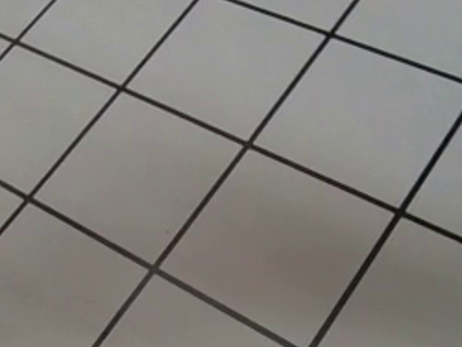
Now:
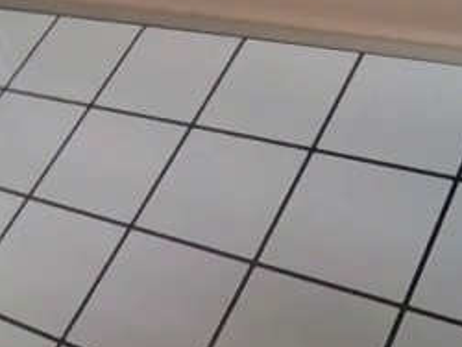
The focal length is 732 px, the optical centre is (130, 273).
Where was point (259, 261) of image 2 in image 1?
[254, 143]
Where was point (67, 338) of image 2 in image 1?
[35, 196]
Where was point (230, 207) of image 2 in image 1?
[231, 83]
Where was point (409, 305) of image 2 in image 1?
[405, 211]
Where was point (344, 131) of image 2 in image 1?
[368, 21]
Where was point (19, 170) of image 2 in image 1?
[9, 12]
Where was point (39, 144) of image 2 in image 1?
out of view
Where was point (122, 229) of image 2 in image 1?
[112, 90]
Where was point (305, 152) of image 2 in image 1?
[323, 36]
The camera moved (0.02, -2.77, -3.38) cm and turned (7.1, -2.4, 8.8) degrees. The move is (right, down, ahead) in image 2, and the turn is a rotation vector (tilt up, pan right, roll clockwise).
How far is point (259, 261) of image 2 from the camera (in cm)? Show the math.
Match in image 1: (254, 143)
Lens distortion: small
With the camera's turn undone = (254, 143) rotated by (-7.1, 2.4, -8.8) degrees = (269, 215)
Parallax in y = 215 - 261 = -46 px
Pixels from centre = 215 - 273 = -58 px
Depth = (focal length · move down - pixels from centre · move ahead) / parallax = (732 · (-2.77) - (-58) · (-3.38)) / (-46) = (-2027.64 - 196.04) / (-46) = -2223.68 / (-46) = 48.3 cm
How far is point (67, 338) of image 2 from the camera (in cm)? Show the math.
Match in image 1: (35, 196)
Lens distortion: small
With the camera's turn undone = (35, 196) rotated by (-7.1, 2.4, -8.8) degrees = (63, 300)
Parallax in y = 300 - 338 = -38 px
Pixels from centre = 300 - 273 = 27 px
Depth = (focal length · move down - pixels from centre · move ahead) / parallax = (732 · (-2.77) - 27 · (-3.38)) / (-38) = (-2027.64 - (-91.26)) / (-38) = -1936.38 / (-38) = 51.0 cm
